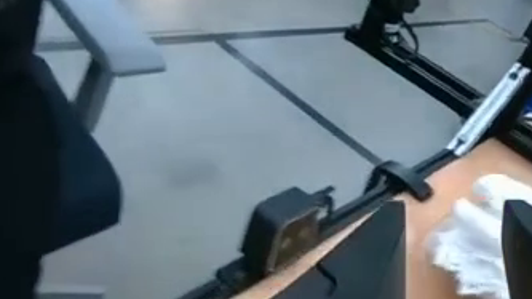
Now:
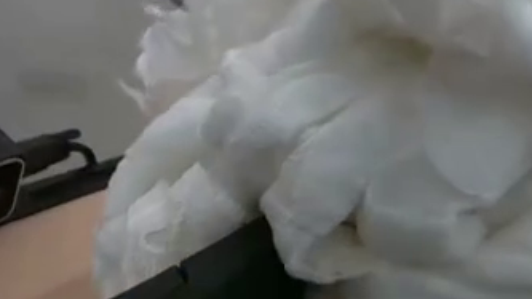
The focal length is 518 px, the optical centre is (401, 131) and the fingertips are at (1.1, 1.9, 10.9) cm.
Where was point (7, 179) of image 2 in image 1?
[311, 221]
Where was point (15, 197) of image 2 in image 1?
[315, 233]
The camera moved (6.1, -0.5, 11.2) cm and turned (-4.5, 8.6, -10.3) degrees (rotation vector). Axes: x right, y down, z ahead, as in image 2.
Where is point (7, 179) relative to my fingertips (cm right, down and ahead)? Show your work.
In image 1: (311, 221)
Lens distortion: small
With the camera's turn undone = (311, 221) rotated by (4.5, -8.6, 10.3) degrees = (218, 157)
Disparity in x = 218 - 7 = 211 px
Pixels from centre = 218 - 401 = -183 px
Depth = (focal length * move right - pixels from centre * move ahead) / disparity = (518 * 6.1 - (-183) * 11.2) / 211 = (3159.8 - (-2049.6)) / 211 = 5209.4 / 211 = 24.7 cm
Right of the camera ≈ -19.1 cm
Down from the camera ≈ 2.3 cm
Offset = (right, down, depth) - fingertips = (-19.1, 2.3, 24.7) - (1.1, 1.9, 10.9) = (-20.2, 0.4, 13.8) cm
Would the fingertips close on that exact spot? no
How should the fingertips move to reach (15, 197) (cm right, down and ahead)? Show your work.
In image 1: (315, 233)
Lens distortion: small
With the camera's turn undone = (315, 233) rotated by (4.5, -8.6, 10.3) degrees = (220, 170)
Disparity in x = 220 - 15 = 205 px
Pixels from centre = 220 - 401 = -181 px
Depth = (focal length * move right - pixels from centre * move ahead) / disparity = (518 * 6.1 - (-181) * 11.2) / 205 = (3159.8 - (-2027.2)) / 205 = 5187 / 205 = 25.3 cm
Right of the camera ≈ -19.1 cm
Down from the camera ≈ 3.2 cm
Offset = (right, down, depth) - fingertips = (-19.1, 3.2, 25.3) - (1.1, 1.9, 10.9) = (-20.2, 1.3, 14.4) cm
Would the fingertips close on that exact spot? no
